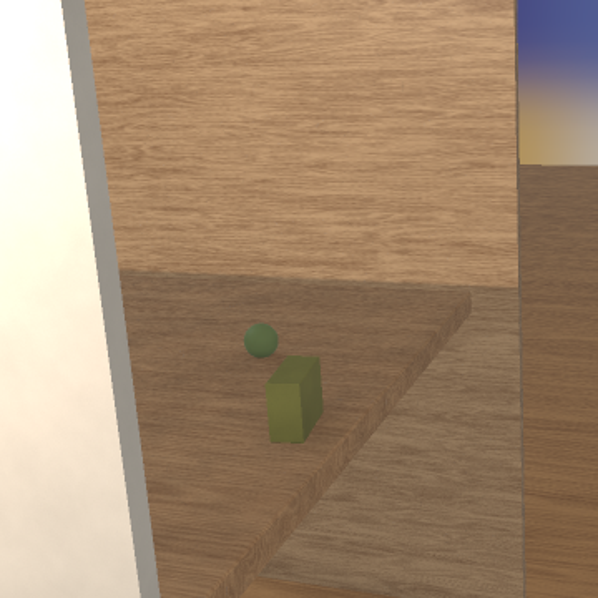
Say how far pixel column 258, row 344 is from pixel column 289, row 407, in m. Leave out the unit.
0.22
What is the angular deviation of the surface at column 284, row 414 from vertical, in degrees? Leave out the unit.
0
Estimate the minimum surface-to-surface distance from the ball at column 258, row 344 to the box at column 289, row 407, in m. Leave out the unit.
0.14
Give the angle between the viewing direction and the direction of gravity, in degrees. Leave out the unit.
73
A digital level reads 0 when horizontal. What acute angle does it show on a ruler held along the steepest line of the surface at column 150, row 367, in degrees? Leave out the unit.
0
